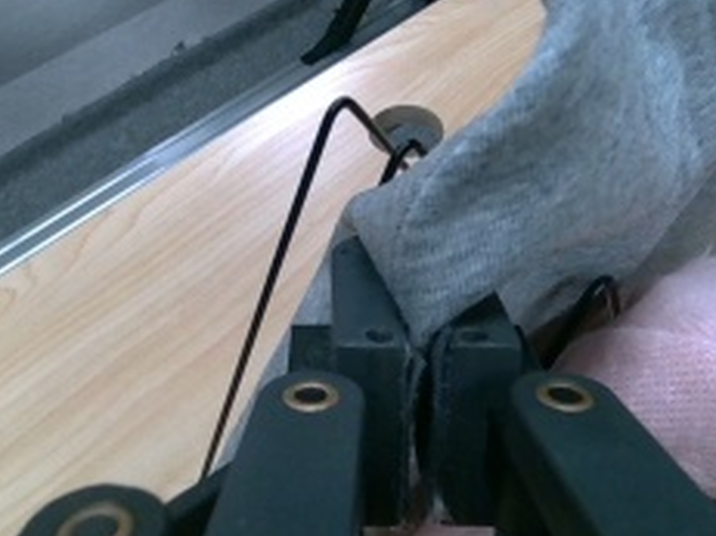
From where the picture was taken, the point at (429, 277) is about 9.3 centimeters away.
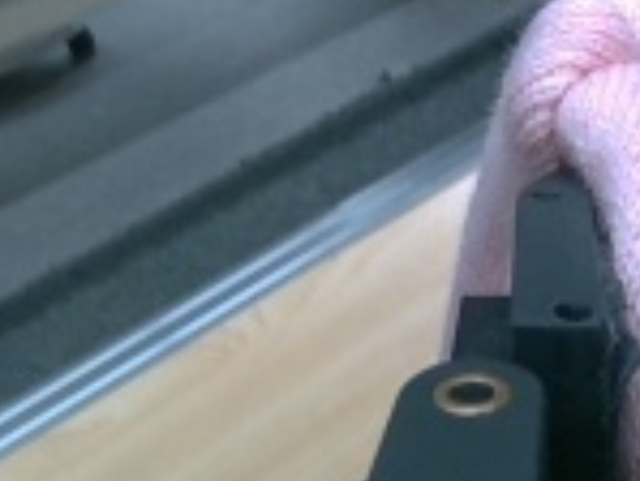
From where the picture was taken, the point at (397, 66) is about 173.6 centimeters away.
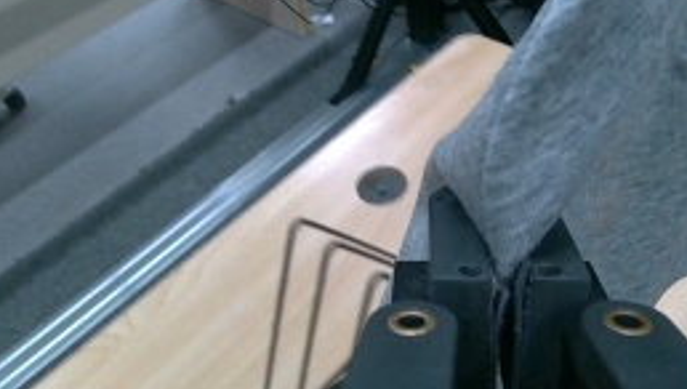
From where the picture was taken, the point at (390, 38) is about 177.0 centimeters away.
